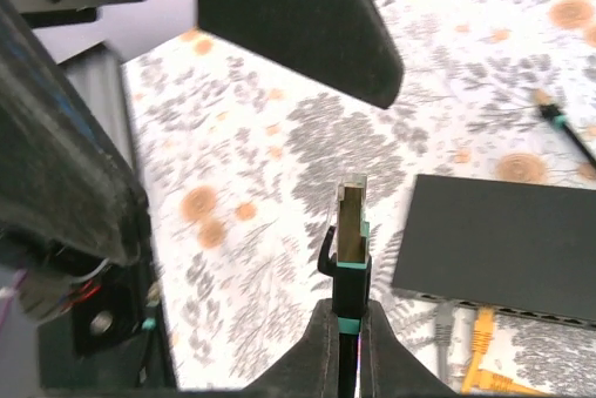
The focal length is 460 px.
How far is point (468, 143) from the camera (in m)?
0.407
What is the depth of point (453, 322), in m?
0.336
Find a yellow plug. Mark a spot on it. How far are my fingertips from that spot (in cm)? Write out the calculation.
Where the fingertips would meet: pixel (352, 311), depth: about 14.9 cm
Yellow plug: pixel (493, 382), depth: about 32.0 cm
Ahead = object depth - fingertip depth = 32.0 - 14.9 = 17.1 cm
Right of the fingertips: about 9.6 cm
Down from the fingertips: about 7.1 cm
Distance = sqrt(ahead^2 + right^2 + down^2) = sqrt(17.1^2 + 9.6^2 + 7.1^2) = 20.9 cm
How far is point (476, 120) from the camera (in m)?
0.415
